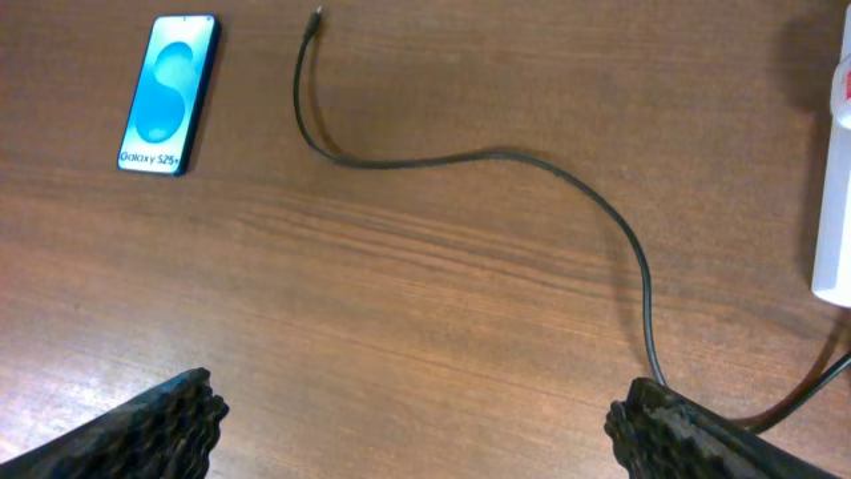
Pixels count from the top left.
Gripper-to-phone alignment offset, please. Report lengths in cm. Left by 24 centimetres / up by 1 centimetre
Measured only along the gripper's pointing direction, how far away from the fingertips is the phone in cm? 34 centimetres
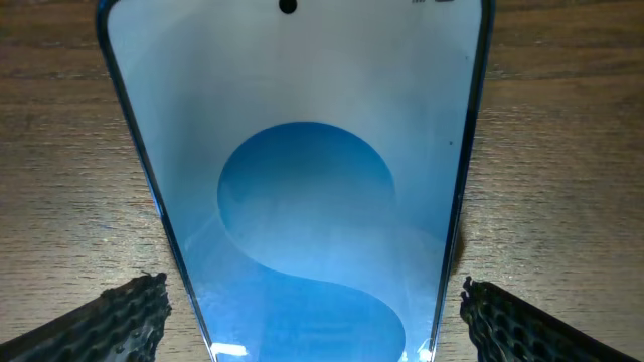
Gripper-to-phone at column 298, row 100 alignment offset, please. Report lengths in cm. Left by 0 centimetres / up by 6 centimetres
